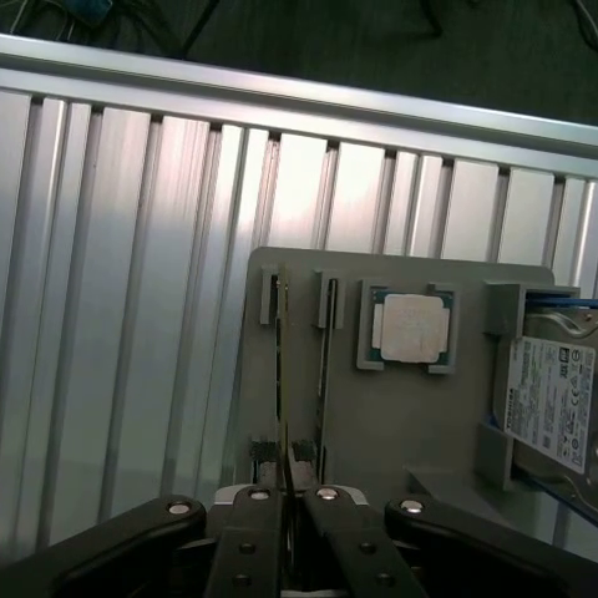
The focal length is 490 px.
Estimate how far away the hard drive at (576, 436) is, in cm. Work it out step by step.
Actual size ≈ 10.1 cm
Edges: (576, 307), (576, 508)
Apparent size = 508 - 307 = 201 px
Distance from the camera = focal length * actual size / apparent size = 490 * 10.1 / 201 = 24.6 cm
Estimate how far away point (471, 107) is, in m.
0.330
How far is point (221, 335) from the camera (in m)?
0.329
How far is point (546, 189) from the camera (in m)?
0.334
